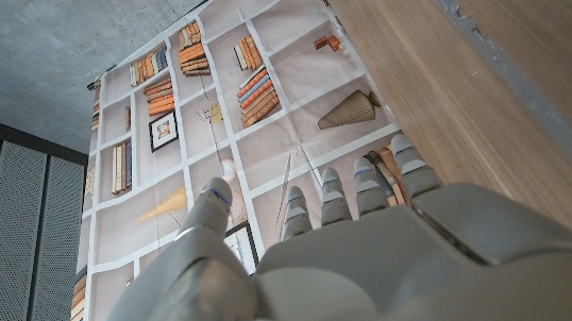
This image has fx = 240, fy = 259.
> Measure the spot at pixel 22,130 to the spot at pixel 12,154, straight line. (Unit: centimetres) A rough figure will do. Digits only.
14
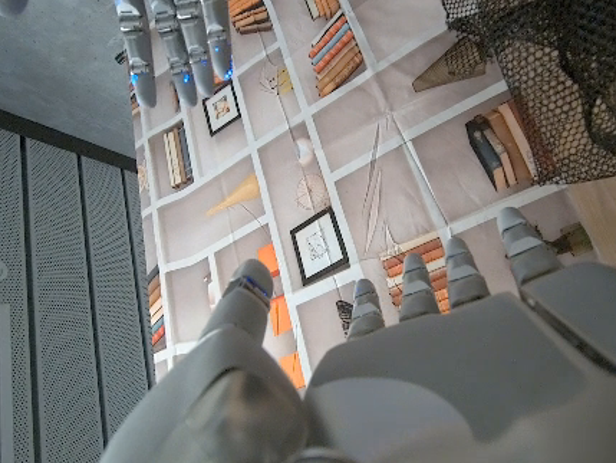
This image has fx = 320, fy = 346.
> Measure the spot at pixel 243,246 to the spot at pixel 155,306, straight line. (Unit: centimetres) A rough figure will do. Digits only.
26
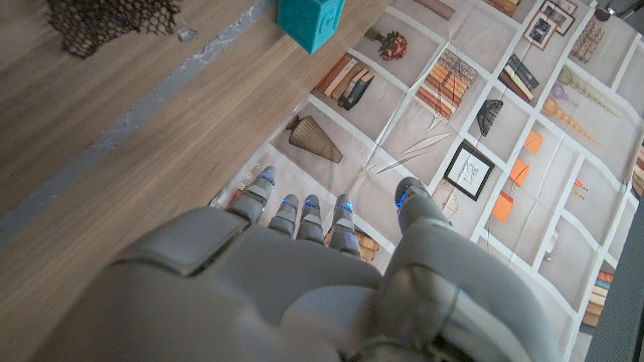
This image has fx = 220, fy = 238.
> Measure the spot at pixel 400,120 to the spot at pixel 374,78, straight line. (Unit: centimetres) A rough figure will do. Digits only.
11
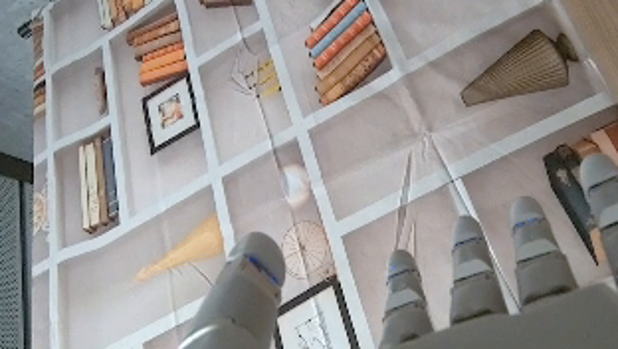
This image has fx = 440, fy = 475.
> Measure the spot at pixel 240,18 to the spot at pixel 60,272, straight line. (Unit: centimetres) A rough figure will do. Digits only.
45
